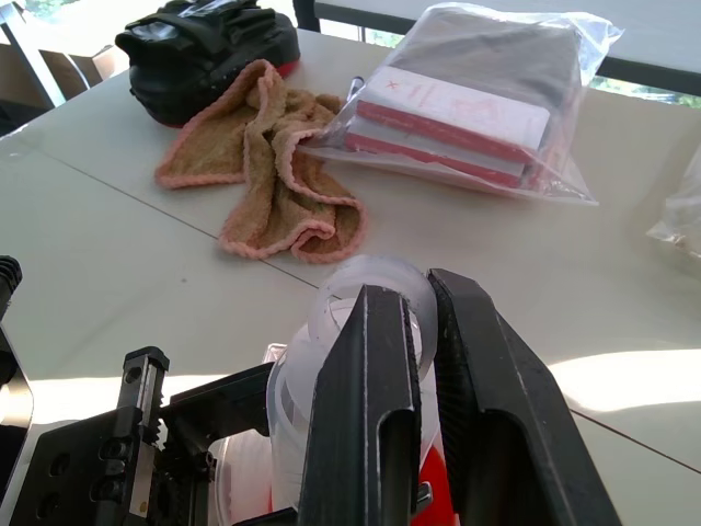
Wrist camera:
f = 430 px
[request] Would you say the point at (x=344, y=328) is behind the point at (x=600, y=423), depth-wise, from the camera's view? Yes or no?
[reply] No
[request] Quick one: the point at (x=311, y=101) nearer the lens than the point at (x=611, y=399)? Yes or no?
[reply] No
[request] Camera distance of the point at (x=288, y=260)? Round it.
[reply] 37 cm
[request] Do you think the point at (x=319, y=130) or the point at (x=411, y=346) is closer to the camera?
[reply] The point at (x=411, y=346)
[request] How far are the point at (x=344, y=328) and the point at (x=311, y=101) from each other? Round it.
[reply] 45 cm
